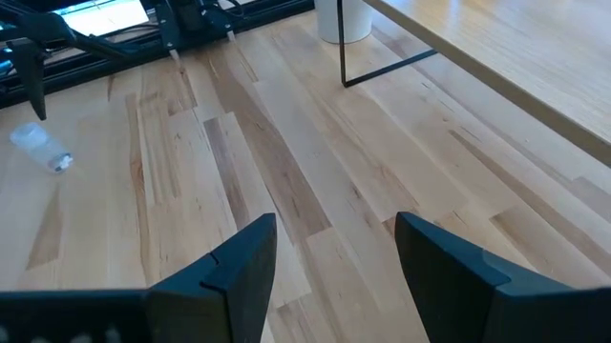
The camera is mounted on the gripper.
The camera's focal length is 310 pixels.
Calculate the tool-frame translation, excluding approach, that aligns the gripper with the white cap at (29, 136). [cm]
34.5 centimetres to the left, 3.2 centimetres down
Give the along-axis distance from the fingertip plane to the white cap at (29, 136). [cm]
25.9 centimetres
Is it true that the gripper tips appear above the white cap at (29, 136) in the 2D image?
no
